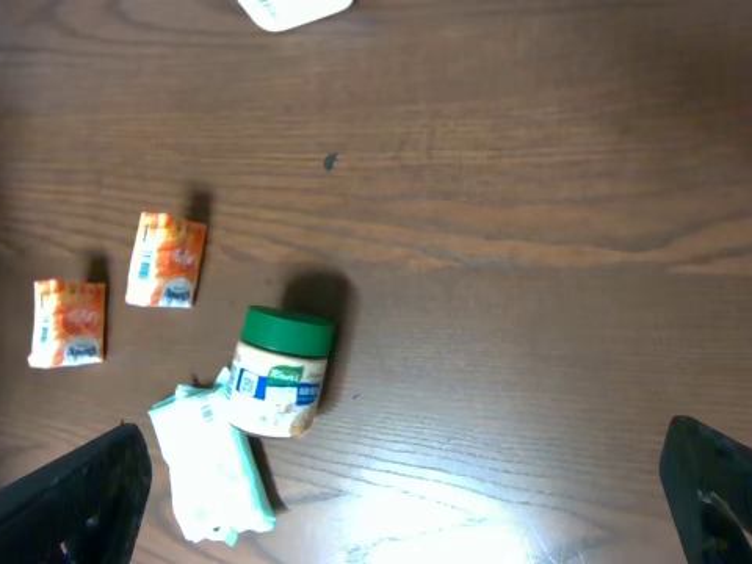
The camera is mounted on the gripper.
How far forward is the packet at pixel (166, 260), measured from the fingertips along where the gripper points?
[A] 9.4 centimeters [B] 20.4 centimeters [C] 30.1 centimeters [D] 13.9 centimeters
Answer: [C]
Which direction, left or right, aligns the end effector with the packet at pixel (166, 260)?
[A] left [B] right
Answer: [A]
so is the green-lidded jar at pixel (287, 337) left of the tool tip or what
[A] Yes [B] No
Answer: [A]
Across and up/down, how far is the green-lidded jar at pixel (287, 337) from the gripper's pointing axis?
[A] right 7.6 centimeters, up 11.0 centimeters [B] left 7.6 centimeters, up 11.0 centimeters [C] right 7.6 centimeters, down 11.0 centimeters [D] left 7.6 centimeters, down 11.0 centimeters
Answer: [D]
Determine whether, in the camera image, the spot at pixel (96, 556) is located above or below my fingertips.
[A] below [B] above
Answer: [A]
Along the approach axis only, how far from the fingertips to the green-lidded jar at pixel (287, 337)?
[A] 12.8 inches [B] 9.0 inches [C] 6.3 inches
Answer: [B]
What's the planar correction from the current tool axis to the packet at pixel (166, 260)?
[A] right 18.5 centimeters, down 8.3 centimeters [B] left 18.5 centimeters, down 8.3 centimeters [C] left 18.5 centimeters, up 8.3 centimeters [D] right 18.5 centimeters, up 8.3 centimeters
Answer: [B]
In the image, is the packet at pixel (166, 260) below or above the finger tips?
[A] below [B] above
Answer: [B]
